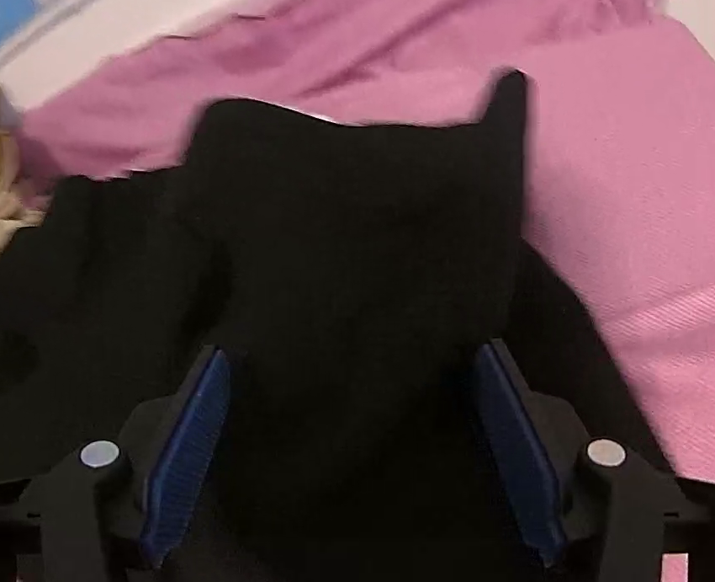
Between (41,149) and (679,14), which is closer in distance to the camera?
(679,14)

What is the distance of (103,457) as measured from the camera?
73 mm

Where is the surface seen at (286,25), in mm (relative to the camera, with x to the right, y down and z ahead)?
(-59, -216, 380)

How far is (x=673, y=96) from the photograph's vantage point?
0.226 m

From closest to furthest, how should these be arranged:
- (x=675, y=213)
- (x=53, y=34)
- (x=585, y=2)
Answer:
(x=675, y=213) < (x=585, y=2) < (x=53, y=34)

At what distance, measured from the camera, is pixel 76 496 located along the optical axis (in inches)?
2.53

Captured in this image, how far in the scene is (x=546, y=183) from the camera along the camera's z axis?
23.7 cm

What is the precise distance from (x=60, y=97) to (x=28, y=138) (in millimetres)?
72

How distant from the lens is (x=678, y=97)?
0.224 m

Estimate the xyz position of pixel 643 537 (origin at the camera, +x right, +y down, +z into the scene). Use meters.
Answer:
(0.039, 0.036, 0.058)

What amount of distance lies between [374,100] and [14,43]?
412 mm

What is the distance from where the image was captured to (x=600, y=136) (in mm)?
234

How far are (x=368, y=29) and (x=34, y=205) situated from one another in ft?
1.198

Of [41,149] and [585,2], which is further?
[41,149]

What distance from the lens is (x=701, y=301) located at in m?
0.168

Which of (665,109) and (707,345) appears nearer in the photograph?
(707,345)

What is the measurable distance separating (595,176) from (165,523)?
23.0cm

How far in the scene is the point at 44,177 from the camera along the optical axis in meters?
0.507

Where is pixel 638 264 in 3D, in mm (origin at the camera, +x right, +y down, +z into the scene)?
(117, -8, 192)

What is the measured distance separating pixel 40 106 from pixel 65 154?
64mm

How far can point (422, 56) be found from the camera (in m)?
0.385

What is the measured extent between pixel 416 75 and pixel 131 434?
11.92 inches

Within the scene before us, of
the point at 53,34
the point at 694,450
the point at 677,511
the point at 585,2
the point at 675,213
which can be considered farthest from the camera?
the point at 53,34
